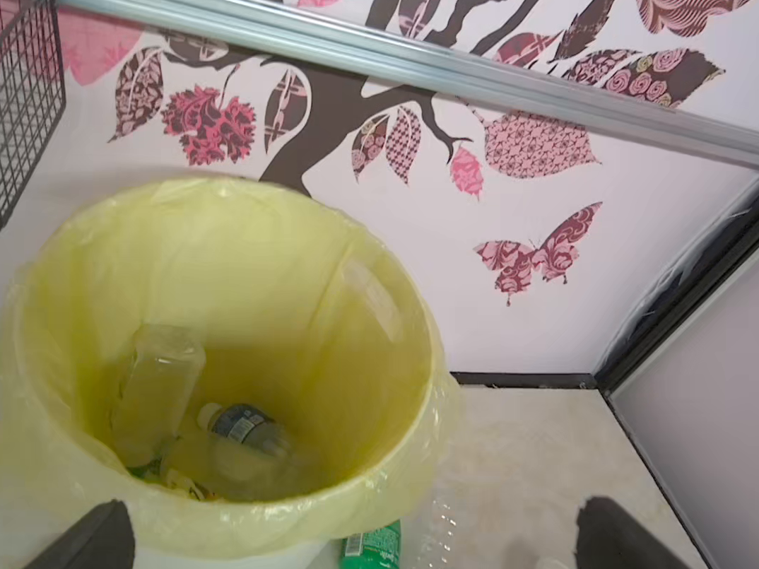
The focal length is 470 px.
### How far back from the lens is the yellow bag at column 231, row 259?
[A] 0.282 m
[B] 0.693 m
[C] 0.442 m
C

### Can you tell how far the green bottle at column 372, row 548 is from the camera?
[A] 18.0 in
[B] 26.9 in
A

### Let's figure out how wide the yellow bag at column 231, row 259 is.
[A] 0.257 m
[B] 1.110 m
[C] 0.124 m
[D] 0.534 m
A

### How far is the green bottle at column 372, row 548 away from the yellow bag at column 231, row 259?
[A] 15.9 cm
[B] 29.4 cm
B

